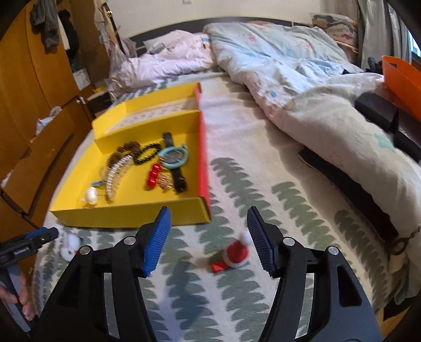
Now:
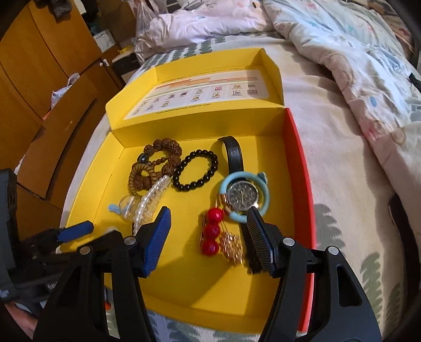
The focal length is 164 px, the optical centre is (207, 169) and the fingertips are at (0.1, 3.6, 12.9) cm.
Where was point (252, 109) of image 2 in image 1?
[181, 115]
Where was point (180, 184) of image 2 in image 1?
[138, 160]
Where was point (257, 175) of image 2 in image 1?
[181, 146]
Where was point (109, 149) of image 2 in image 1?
[91, 155]
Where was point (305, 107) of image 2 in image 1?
[222, 113]
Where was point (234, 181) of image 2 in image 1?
[168, 152]
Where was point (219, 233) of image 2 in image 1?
[157, 174]
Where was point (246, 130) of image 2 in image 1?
[179, 130]
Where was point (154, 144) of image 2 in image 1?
[123, 146]
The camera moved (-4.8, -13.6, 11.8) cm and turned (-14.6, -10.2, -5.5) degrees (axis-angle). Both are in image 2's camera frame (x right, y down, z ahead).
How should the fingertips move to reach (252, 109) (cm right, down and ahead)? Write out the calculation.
In image 1: (181, 115)
Lens distortion: small
Corrected for the turn = (181, 115) rotated by (14.6, 10.2, 5.5) degrees = (217, 63)
Parallax in y = 63 − 109 = -46 px
Pixels from centre = 63 − 169 = -106 px
Depth = (focal length × move down − pixels from centre × move ahead) / parallax = (164 × (-13.6) − (-106) × 11.8) / (-46) = (-2230.4 − (-1250.8)) / (-46) = -979.6 / (-46) = 21.3 cm
Right of the camera ≈ 6.3 cm
Down from the camera ≈ -8.3 cm
Offset = (right, down, depth) − fingertips = (6.3, -8.3, 21.3) − (0.1, 3.6, 12.9) = (6.2, -11.9, 8.4) cm
Would closing now pinch that exact spot? no
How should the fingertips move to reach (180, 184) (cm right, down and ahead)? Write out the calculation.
In image 1: (138, 160)
Lens distortion: small
Corrected for the turn = (138, 160) rotated by (14.6, 10.2, 5.5) degrees = (171, 113)
Parallax in y = 113 − 184 = -71 px
Pixels from centre = 113 − 169 = -56 px
Depth = (focal length × move down − pixels from centre × move ahead) / parallax = (164 × (-13.6) − (-56) × 11.8) / (-71) = (-2230.4 − (-660.8)) / (-71) = -1569.6 / (-71) = 22.1 cm
Right of the camera = (x − centre x) × depth / focal length = (180 − 207) × 22.1 / 164 = -3.6 cm
Down from the camera = (y − centre y) × depth / focal length = (184 − 169) × 22.1 / 164 = 2.0 cm
Offset = (right, down, depth) − fingertips = (-3.6, 2.0, 22.1) − (0.1, 3.6, 12.9) = (-3.7, -1.6, 9.2) cm
Would closing now pinch that exact spot? no
